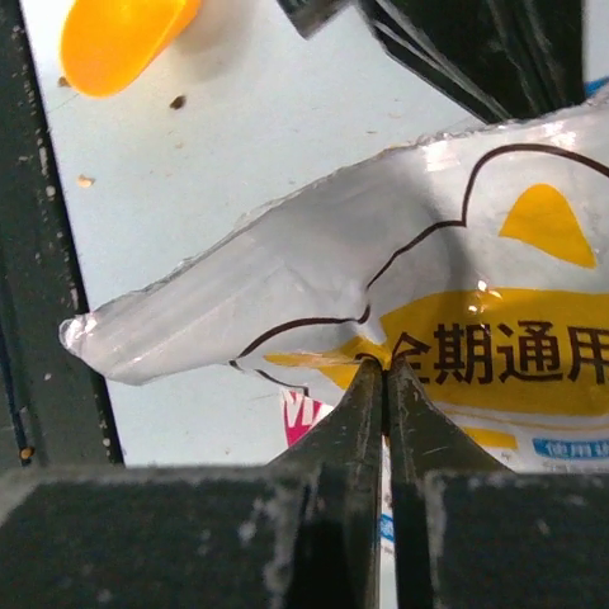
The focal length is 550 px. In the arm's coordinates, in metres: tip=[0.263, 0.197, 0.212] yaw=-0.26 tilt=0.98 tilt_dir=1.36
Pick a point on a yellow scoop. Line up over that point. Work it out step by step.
Yellow scoop: pixel (119, 32)
Going straight down, the gripper lands at: (413, 361)
Error right in the image ≈ -0.181 m
Error up in the image ≈ 0.209 m
Image right, in the arm's axes = (cos(yaw), sin(yaw)) = (cos(-0.26), sin(-0.26)) = (0.966, -0.257)
Image up, in the arm's axes = (-sin(yaw), cos(yaw)) = (0.257, 0.966)
Move = error right × image right + error up × image up = -0.181 × (0.966, -0.257) + 0.209 × (0.257, 0.966) = (-0.121, 0.248) m
Target = tip + move = (0.263, 0.197) + (-0.121, 0.248) = (0.142, 0.445) m
Distance to move = √((-0.121)² + 0.248²) = 0.276 m
Lined up before the move (within 0.02 m)? 0.276 ≥ 0.02, so no
